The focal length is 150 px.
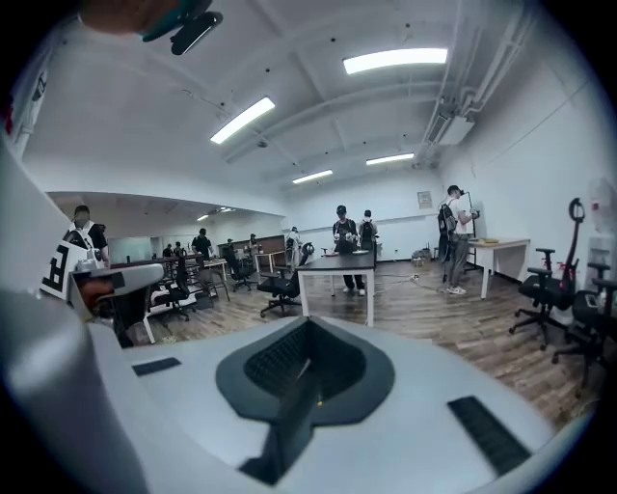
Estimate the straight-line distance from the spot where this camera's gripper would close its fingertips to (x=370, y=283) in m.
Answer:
1.301

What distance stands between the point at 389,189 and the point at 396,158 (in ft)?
4.789

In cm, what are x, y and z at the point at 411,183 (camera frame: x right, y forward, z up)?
(332.9, 392.8, 198.6)

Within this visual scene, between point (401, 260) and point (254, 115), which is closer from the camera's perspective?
point (254, 115)

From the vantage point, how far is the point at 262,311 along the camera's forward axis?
6.581ft

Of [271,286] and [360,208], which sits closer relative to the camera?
[271,286]

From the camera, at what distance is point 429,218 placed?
3848mm

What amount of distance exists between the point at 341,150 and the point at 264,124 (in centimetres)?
210.6

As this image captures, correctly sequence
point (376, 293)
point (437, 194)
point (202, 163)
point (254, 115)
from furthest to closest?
point (437, 194), point (202, 163), point (376, 293), point (254, 115)

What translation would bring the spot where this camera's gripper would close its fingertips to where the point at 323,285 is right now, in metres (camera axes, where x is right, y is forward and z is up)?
(0.365, 3.200, -0.873)

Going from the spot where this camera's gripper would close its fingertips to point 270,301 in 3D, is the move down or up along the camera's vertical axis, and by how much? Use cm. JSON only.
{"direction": "down", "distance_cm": 88.5}

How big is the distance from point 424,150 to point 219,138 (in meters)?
4.857

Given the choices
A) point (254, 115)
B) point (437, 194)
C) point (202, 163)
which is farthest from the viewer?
point (437, 194)

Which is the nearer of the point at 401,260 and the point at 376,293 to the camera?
the point at 376,293

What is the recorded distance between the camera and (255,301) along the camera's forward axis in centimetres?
262.0

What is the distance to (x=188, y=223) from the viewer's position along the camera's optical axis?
5757mm

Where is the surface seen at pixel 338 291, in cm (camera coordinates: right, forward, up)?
(60.1, 273.2, -90.7)

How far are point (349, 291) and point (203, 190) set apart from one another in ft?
12.721

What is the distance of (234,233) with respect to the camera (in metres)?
6.470

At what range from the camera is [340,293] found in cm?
263.3

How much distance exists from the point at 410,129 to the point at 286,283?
4358 millimetres

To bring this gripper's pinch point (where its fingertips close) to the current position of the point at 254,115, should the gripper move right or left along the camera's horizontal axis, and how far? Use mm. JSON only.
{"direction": "left", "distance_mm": 704}

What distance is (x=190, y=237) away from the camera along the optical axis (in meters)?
5.857

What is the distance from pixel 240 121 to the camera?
5.091 feet

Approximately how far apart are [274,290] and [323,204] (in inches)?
160.45

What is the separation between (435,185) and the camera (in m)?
3.604

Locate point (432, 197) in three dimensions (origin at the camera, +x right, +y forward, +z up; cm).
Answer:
(397.4, 370.3, 153.4)
